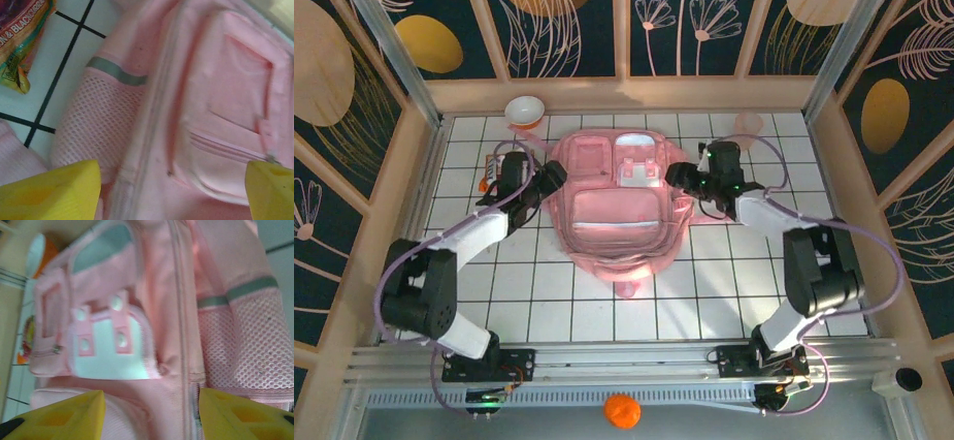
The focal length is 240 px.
Tool tip up/down in camera frame to the snack packet at (15, 9)	Up.
TCP lateral offset to the snack packet at (15, 9)	11 cm left.
approach-axis distance from the gripper tips to the snack packet at (15, 9)	10 cm.
